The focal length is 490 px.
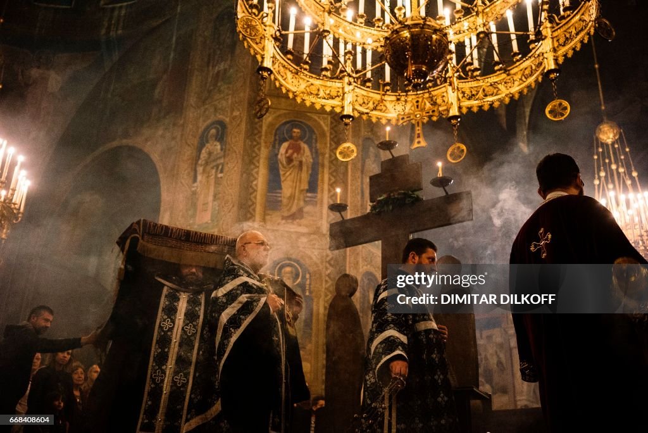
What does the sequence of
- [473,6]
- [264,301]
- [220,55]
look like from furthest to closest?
[220,55]
[473,6]
[264,301]

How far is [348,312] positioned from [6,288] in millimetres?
6734

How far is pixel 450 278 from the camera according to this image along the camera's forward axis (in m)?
4.62

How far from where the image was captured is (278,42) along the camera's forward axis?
4691 millimetres

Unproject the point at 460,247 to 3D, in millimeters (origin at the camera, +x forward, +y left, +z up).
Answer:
(11500, -3178, -730)

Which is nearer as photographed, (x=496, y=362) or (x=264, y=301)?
(x=264, y=301)

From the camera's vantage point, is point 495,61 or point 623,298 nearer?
point 623,298

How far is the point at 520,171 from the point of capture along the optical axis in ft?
36.2

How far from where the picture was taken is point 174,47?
11.0 m

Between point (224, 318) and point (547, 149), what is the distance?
9476 millimetres

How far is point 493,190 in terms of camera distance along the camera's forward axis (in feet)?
36.9

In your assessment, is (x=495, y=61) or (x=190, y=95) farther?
(x=190, y=95)

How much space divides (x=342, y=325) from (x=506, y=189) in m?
7.68

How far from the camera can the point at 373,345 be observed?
3258mm

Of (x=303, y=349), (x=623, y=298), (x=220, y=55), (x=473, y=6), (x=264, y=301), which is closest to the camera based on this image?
(x=623, y=298)

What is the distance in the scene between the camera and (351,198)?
9.38 meters

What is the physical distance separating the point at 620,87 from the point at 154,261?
940 centimetres

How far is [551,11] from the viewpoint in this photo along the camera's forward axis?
8.51m

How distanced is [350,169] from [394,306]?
646cm

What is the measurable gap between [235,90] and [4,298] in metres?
5.49

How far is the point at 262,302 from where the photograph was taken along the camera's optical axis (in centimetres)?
340

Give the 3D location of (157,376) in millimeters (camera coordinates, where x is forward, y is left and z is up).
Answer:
(3697, 1249, -1202)

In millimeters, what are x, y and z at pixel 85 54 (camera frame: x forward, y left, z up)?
(9828, 4746, 3233)
